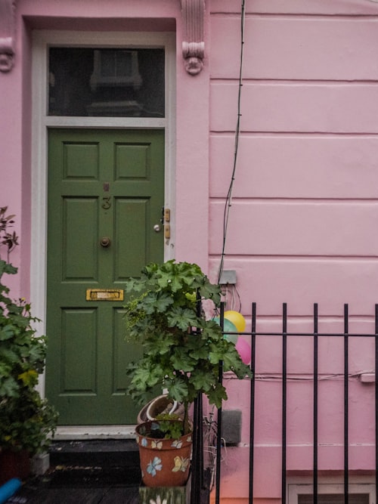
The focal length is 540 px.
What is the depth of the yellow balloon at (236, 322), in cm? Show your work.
Edge pixels: (225, 311), (244, 332)
Real span ≈ 18.2 cm
Apparent span = √((244 − 225)² + (332 − 311)²) = 28 px
Distance = focal length × real span / apparent span = 540 × 18.2 / 28 = 351.0 cm
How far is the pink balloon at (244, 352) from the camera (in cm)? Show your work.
Edge pixels: (238, 337), (250, 362)
Real span ≈ 17.8 cm
Apparent span = √((250 − 238)² + (362 − 337)²) = 28 px
Distance = focal length × real span / apparent span = 540 × 17.8 / 28 = 343.3 cm
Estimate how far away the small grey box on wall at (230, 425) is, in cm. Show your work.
Edge pixels: (230, 409), (230, 446)
Real span ≈ 26.1 cm
Apparent span = 446 − 409 = 37 px
Distance = focal length × real span / apparent span = 540 × 26.1 / 37 = 380.9 cm
